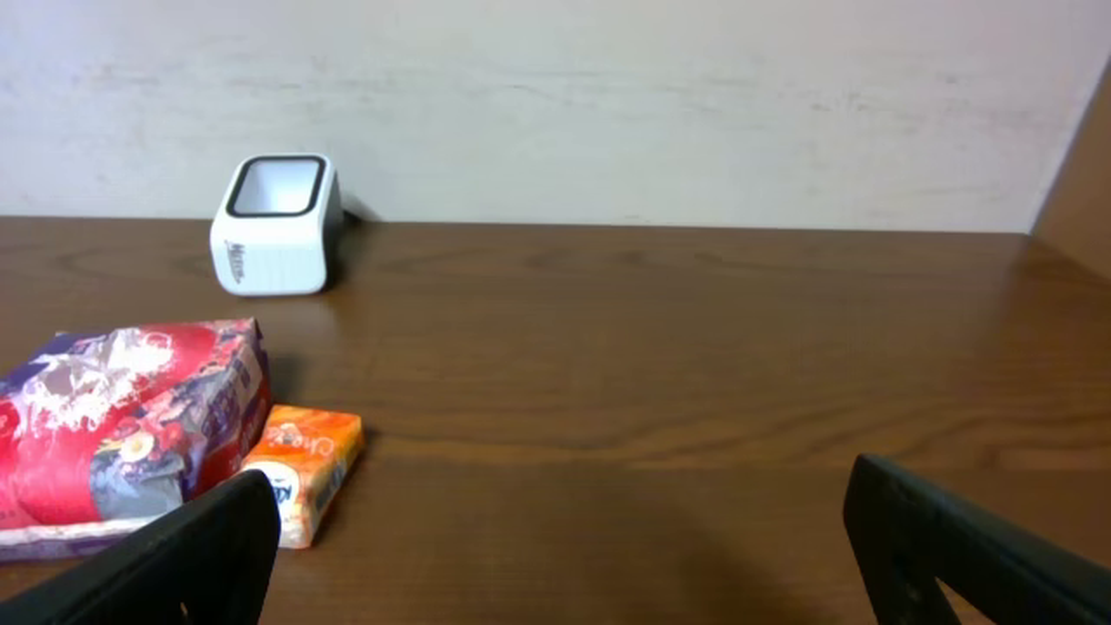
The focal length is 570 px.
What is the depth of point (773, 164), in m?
0.57
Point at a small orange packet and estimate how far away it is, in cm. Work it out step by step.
Position in the image: (309, 445)
Edge pixels: (255, 446), (336, 490)
Apparent size = √((336 − 255)² + (490 − 446)²) = 92 px
Physical size ≈ 4.4 cm
Distance from the camera = focal length × physical size ÷ apparent size = 570 × 4.4 ÷ 92 = 27.3 cm
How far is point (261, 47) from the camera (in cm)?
50.7
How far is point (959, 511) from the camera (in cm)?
7.2
